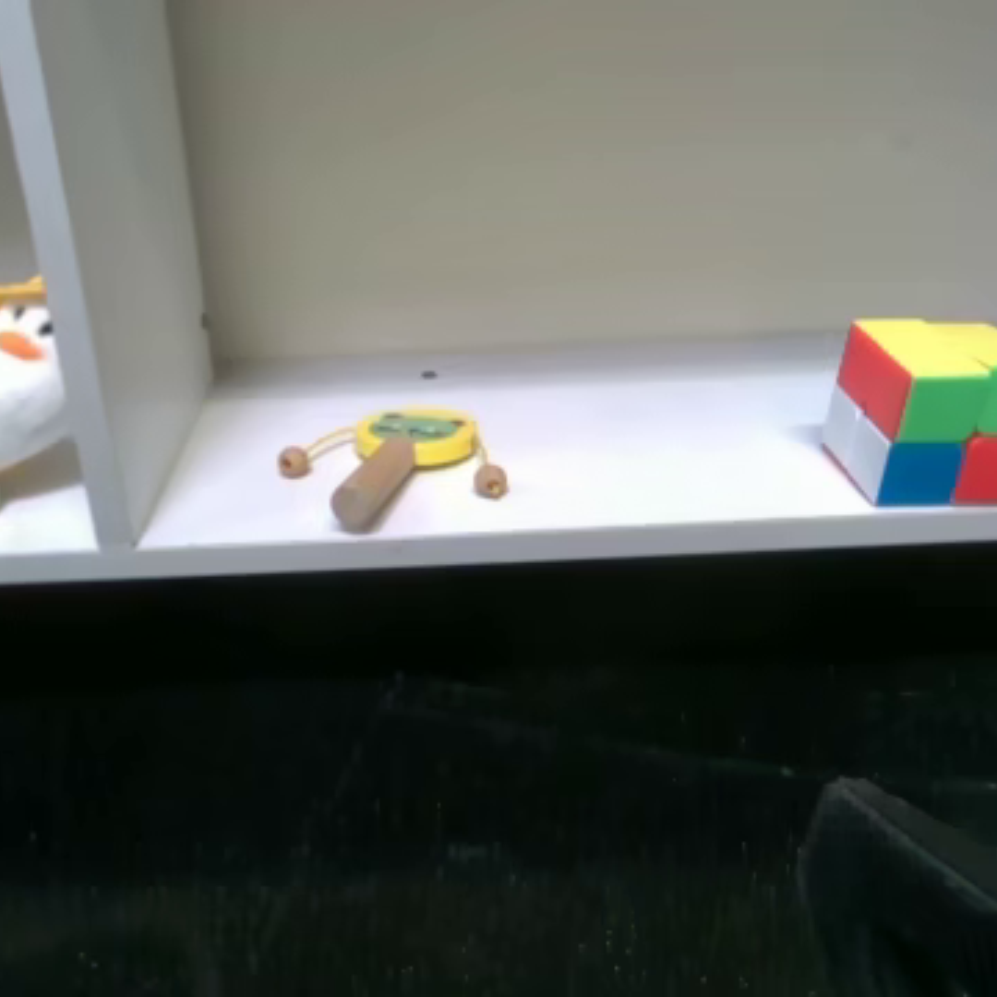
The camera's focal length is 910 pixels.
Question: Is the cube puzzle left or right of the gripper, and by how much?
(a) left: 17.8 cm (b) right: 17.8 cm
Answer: (b) right: 17.8 cm

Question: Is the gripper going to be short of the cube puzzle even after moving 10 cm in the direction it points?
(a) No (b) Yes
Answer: (b) Yes

